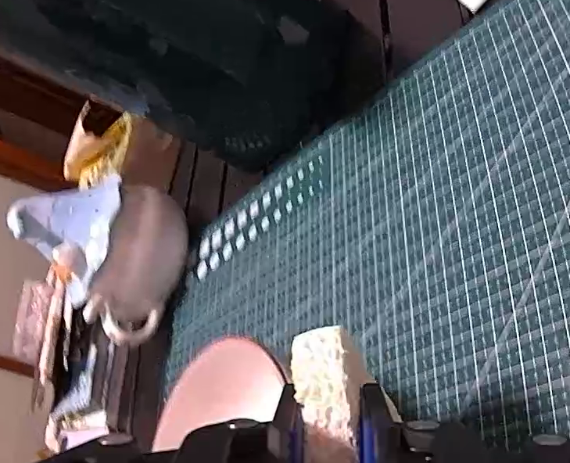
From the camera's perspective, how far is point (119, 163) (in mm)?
538

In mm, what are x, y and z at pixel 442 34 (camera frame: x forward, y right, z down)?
(299, 85, -109)

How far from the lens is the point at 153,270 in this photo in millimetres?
430

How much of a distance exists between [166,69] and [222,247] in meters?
0.139

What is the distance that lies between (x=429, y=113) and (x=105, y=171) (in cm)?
36.5

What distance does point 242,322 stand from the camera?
0.357m

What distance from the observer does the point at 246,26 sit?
0.286 meters

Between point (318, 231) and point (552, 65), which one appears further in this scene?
point (318, 231)

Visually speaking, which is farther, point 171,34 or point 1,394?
point 1,394

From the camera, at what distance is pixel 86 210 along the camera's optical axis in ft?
1.404

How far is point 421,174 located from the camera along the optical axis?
10.66 inches

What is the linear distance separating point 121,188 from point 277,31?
195mm

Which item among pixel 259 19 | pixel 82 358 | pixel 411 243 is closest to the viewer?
pixel 411 243

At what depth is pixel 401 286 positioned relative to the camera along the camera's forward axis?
10.02 inches

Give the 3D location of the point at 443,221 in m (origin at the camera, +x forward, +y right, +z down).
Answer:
(0.246, 0.069, -0.005)

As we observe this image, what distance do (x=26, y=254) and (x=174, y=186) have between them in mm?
1513

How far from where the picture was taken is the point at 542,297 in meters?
0.190
